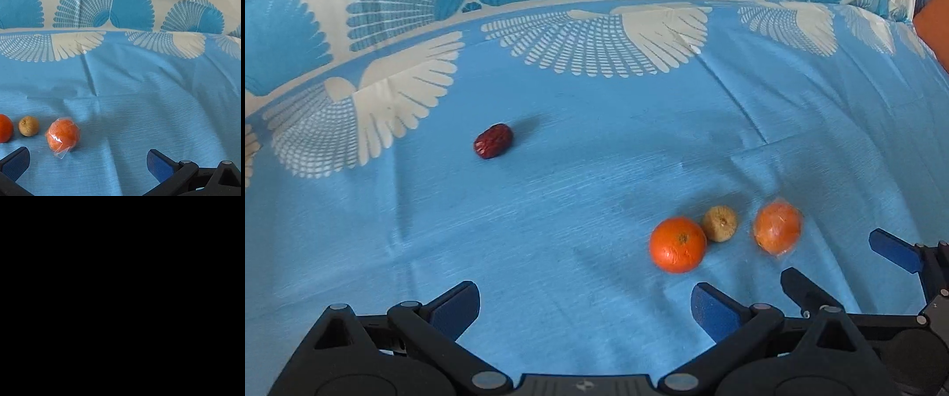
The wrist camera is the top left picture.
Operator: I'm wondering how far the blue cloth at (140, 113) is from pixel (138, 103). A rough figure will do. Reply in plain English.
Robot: Looks like 22 millimetres.
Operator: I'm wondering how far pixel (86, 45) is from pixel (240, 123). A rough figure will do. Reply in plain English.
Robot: Looks like 343 millimetres.
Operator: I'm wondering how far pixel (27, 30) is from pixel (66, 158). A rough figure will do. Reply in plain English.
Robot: Looks like 355 millimetres.
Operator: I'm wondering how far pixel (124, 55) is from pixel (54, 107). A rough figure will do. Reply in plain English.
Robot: Looks like 190 millimetres.
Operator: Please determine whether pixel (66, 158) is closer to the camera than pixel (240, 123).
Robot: yes
